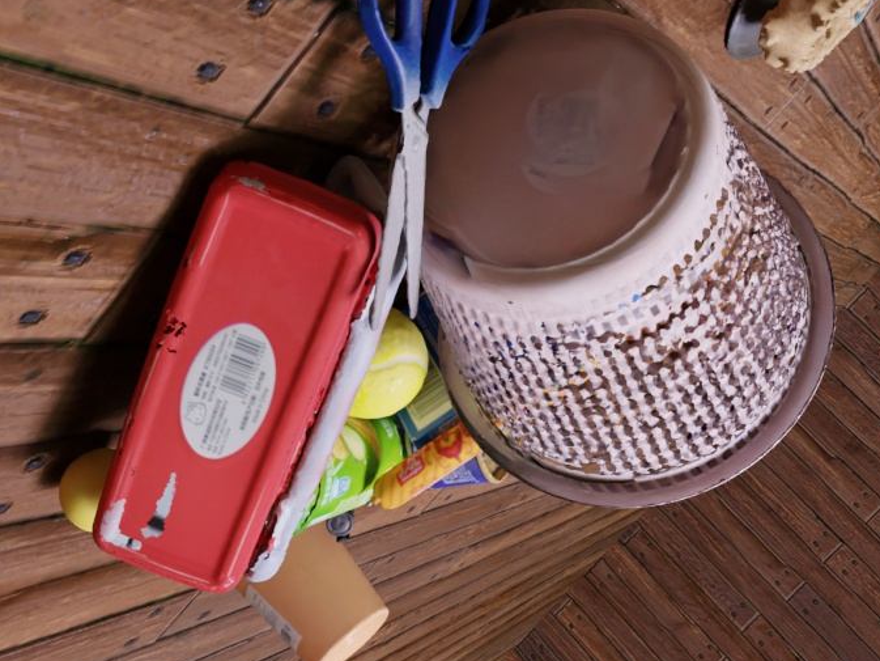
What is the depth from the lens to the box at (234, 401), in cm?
55.3
